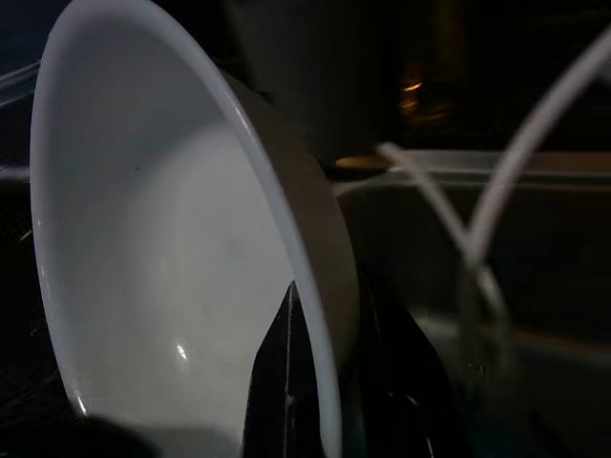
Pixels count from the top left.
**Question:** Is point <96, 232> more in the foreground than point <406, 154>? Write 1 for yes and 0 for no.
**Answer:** 1

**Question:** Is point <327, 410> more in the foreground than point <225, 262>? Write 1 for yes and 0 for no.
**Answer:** 1

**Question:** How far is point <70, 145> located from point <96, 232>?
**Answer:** A string stretched from point <70, 145> to point <96, 232> would measure 4.0 cm.

